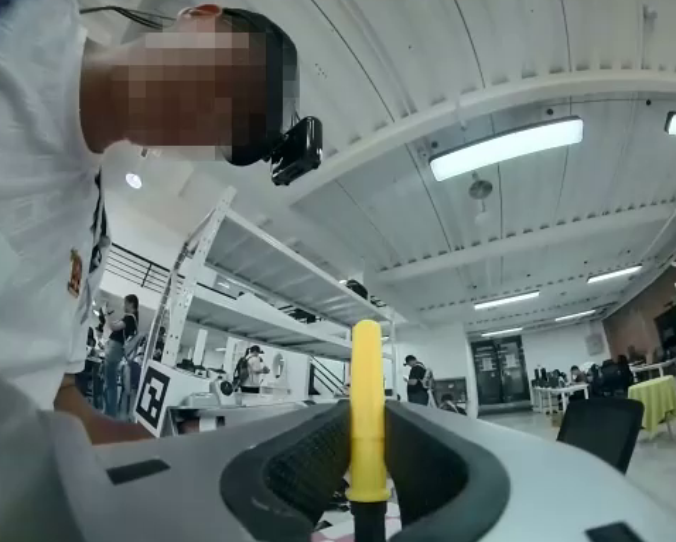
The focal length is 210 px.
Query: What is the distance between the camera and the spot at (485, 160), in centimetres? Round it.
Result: About 130cm from the camera.
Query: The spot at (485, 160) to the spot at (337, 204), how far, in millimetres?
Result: About 1572mm apart.
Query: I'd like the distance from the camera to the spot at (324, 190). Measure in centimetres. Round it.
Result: It's roughly 228cm from the lens.
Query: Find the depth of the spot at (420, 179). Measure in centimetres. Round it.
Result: Close to 199cm.
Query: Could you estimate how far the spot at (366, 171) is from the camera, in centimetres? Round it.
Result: Roughly 202cm from the viewpoint.
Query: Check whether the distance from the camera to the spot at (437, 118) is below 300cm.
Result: yes
